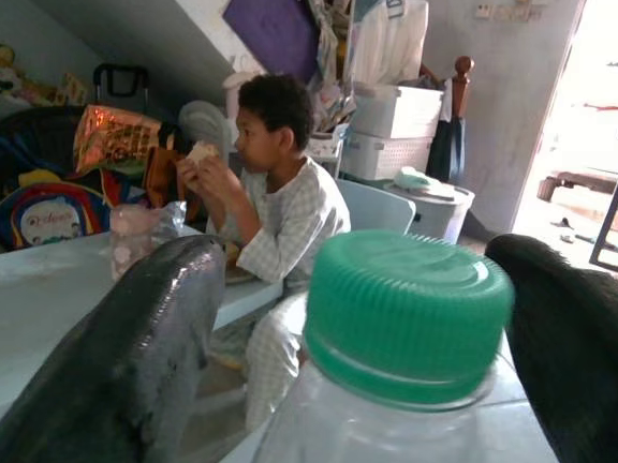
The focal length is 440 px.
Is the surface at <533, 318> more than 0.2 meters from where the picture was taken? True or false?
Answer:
false
